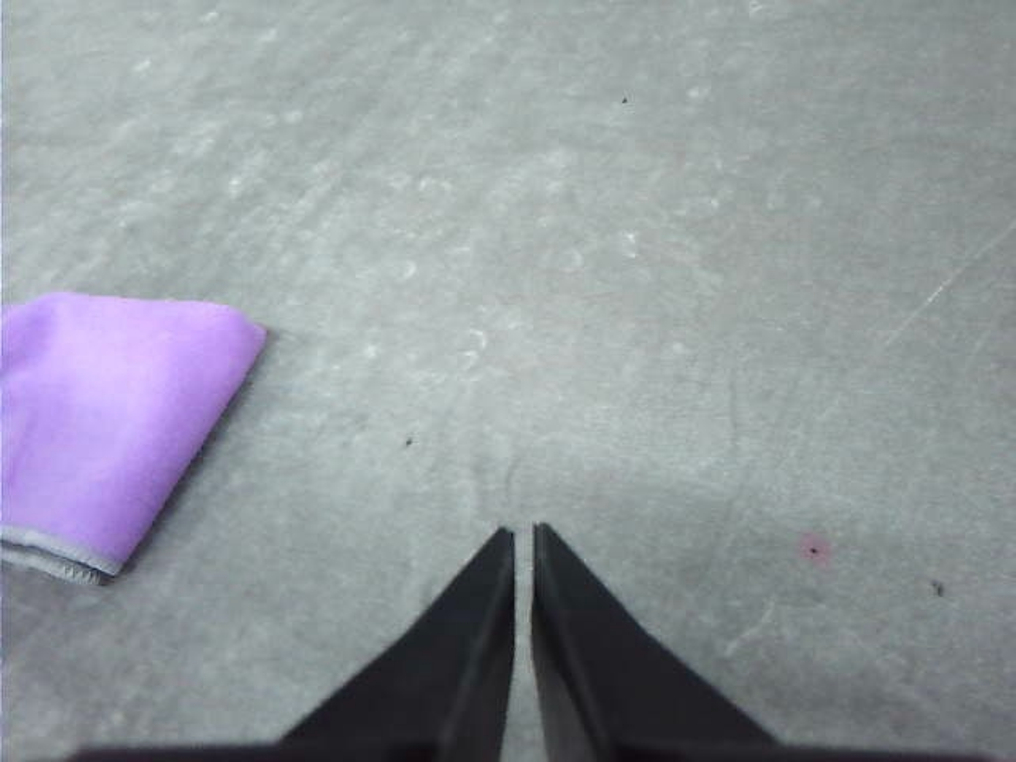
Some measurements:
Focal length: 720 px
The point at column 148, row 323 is 3.6 cm above the table.
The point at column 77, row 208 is 0.0 cm above the table.
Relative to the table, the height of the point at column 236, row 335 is 2.4 cm.
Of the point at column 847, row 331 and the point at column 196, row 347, the point at column 196, row 347 is higher.
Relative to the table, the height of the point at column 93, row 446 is 1.6 cm.
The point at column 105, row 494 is 1.6 cm above the table.
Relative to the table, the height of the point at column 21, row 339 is 3.0 cm.
